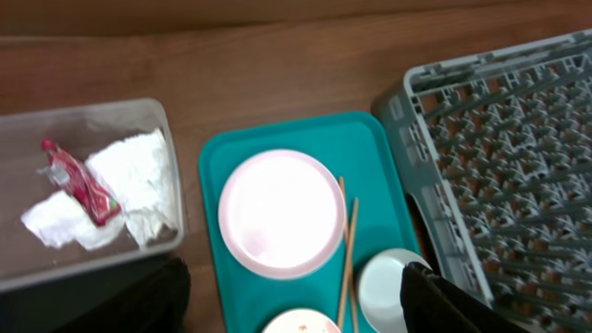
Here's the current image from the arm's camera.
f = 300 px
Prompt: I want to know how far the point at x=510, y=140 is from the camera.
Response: 53.5 cm

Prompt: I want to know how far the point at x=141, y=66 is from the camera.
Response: 47.3 cm

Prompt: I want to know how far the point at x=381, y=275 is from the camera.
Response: 45.9 cm

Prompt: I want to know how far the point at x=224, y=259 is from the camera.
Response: 43.1 cm

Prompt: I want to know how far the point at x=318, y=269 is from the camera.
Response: 45.1 cm

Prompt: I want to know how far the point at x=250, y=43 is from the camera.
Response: 51.1 cm

